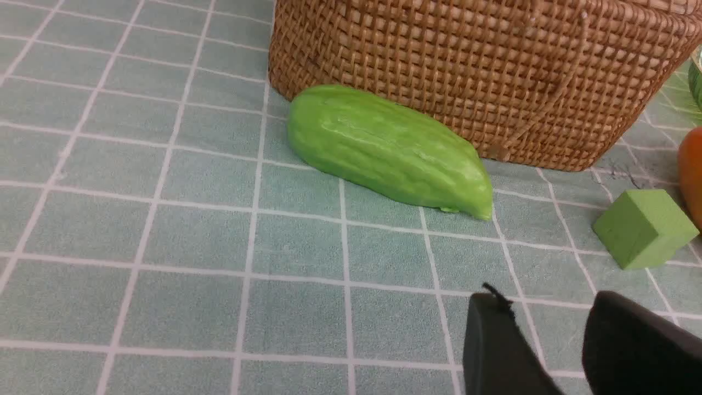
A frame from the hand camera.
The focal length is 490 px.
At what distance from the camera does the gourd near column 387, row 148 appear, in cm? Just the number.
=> 27.5
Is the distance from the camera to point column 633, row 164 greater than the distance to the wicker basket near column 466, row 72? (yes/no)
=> Yes.
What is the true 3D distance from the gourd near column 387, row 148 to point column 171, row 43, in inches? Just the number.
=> 7.8
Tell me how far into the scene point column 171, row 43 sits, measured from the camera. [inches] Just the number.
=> 14.4
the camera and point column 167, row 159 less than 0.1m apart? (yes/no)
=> No.
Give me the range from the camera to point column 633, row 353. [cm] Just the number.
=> 9.6
